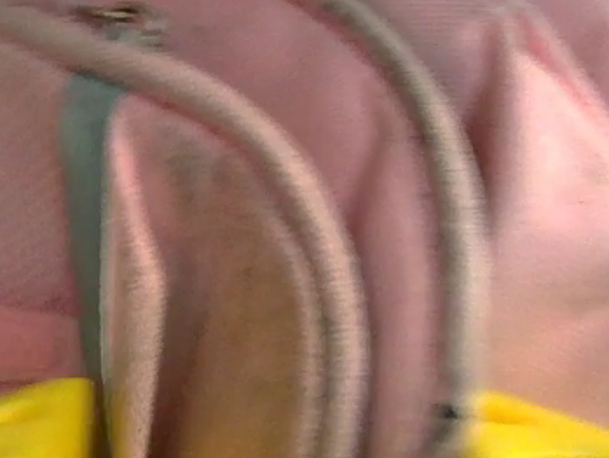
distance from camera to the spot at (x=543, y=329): 90 mm
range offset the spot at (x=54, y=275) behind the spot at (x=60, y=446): 20 mm
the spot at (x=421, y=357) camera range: 82 mm
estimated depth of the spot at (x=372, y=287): 87 mm
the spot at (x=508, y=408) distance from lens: 87 mm
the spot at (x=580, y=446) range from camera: 78 mm
